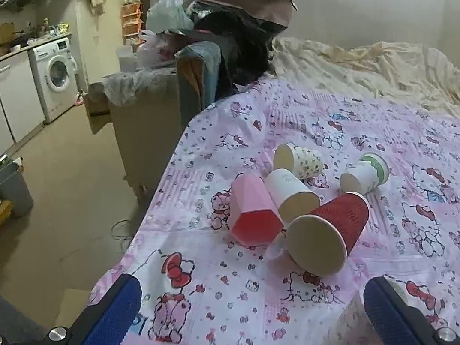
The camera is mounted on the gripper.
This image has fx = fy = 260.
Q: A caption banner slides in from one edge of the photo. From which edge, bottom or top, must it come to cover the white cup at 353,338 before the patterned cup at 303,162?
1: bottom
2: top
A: 1
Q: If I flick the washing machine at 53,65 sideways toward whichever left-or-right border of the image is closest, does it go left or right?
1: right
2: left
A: 2
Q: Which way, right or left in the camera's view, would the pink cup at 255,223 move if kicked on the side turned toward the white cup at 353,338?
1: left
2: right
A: 1
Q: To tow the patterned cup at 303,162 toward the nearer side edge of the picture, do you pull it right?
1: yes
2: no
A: 1
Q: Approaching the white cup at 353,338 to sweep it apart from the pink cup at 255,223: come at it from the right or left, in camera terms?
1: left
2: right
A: 1
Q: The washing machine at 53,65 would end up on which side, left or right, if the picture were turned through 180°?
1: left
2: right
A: 2
